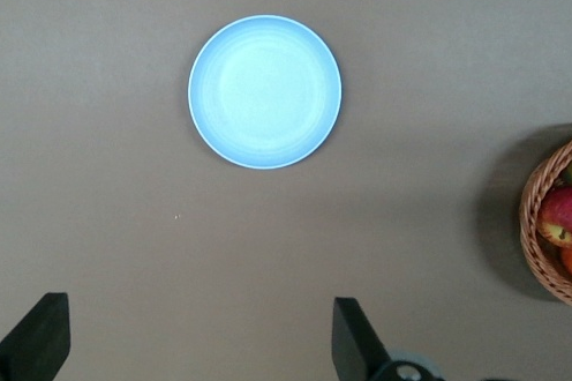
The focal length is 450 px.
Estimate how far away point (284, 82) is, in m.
0.594
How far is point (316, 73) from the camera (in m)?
0.585
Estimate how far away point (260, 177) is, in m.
0.622
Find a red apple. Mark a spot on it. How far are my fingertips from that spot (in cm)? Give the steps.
Where the fingertips would meet: pixel (201, 323), depth: about 16.4 cm
Red apple: pixel (565, 223), depth: about 52.3 cm
Forward = object depth - fingertip depth = 52.3 - 16.4 = 35.9 cm
Right of the fingertips: about 40.7 cm
Down from the fingertips: about 2.0 cm
Distance = sqrt(forward^2 + right^2 + down^2) = sqrt(35.9^2 + 40.7^2 + 2.0^2) = 54.3 cm
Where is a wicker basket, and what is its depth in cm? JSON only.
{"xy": [542, 255], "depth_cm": 55.6}
